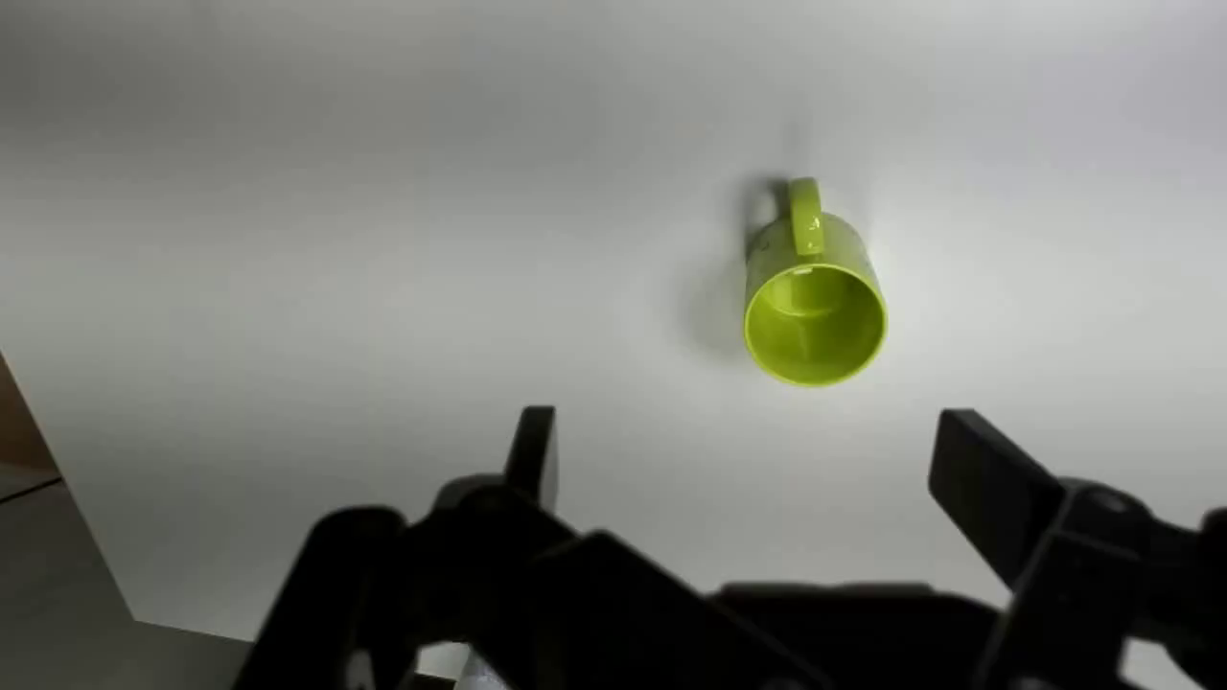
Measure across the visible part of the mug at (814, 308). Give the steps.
Physical size ≈ 13.0 cm
Edge pixels: (814, 181), (814, 385)
Size in the image = 385 - 181 = 204 px
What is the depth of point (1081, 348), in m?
0.510
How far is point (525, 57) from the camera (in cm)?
46.9
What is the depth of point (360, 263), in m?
0.573
